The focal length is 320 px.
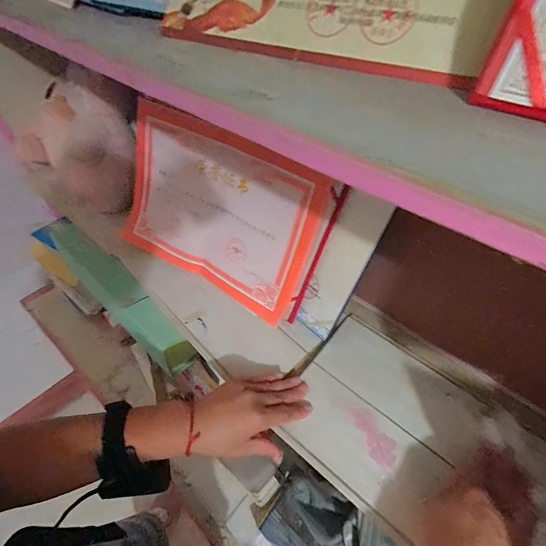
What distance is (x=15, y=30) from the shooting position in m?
0.305

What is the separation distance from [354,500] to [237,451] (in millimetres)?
139

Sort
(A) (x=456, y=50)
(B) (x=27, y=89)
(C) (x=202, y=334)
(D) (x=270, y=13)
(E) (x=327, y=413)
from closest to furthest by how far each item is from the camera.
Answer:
(A) (x=456, y=50), (D) (x=270, y=13), (E) (x=327, y=413), (C) (x=202, y=334), (B) (x=27, y=89)

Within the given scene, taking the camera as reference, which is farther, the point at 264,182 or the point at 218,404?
the point at 264,182

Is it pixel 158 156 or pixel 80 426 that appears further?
pixel 158 156

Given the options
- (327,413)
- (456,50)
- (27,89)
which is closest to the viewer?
(456,50)

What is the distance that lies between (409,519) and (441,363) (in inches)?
8.05

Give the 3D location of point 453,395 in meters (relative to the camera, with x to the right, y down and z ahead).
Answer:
(0.236, 0.159, 0.418)

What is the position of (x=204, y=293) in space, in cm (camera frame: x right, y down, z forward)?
(-10.8, 3.1, 50.0)

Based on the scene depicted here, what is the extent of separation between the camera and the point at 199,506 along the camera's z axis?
0.595m

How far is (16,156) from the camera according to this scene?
2.135ft

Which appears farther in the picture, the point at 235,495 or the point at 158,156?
the point at 235,495

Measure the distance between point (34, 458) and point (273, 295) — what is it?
0.315 m

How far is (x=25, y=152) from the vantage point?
2.158 feet

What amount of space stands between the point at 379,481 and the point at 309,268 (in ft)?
0.854

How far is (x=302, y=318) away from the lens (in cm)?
47.2

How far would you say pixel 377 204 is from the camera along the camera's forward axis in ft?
1.227

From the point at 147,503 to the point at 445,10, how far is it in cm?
96.8

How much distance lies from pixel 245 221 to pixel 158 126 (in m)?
0.175

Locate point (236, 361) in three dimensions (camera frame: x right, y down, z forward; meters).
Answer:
(-0.051, 0.124, 0.448)

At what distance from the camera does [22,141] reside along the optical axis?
64.7cm

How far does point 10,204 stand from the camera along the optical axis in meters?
0.691

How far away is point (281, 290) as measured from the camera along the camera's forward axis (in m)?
0.464
